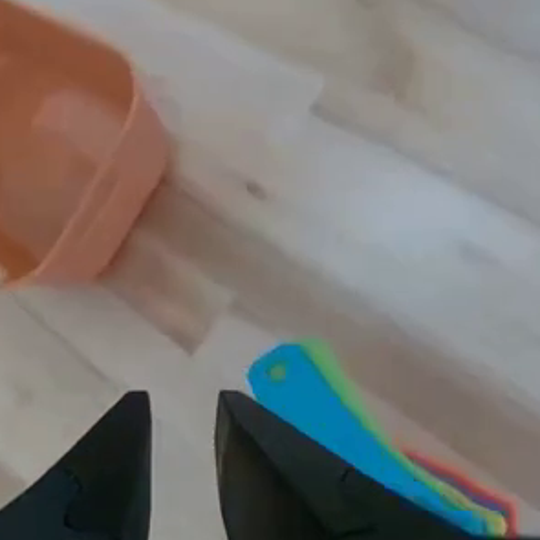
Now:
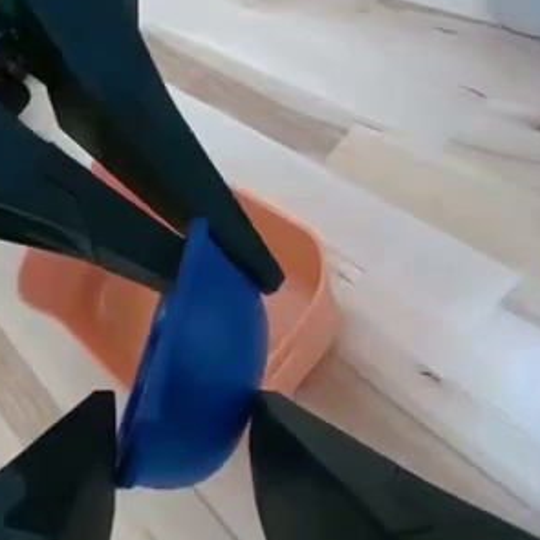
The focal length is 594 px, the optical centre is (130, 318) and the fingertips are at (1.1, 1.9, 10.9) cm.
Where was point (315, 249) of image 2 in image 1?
[126, 70]
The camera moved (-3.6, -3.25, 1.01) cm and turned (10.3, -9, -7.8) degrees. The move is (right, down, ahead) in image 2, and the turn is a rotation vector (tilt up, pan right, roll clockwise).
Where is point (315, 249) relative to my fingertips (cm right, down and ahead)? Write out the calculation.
In image 1: (126, 70)
Lens distortion: small
With the camera's turn undone = (126, 70) rotated by (-10.3, 9, 7.8) degrees = (243, 193)
Disparity in x = 243 - 315 = -72 px
Pixels from centre = 243 - 130 = 113 px
Depth = (focal length * move right - pixels from centre * move ahead) / disparity = (594 * (-3.6) - 113 * 1.01) / (-72) = (-2138.4 - 114.13) / (-72) = -2252.53 / (-72) = 31.3 cm
Right of the camera = (x - centre x) * depth / focal length = (315 - 130) * 31.3 / 594 = 9.7 cm
Down from the camera = (y - centre y) * depth / focal length = (249 - 318) * 31.3 / 594 = -3.6 cm
From the fingertips = (right, down, depth) - fingertips = (9.7, -3.6, 31.3) - (1.1, 1.9, 10.9) = (8.6, -5.5, 20.4) cm
Between the fingers? no
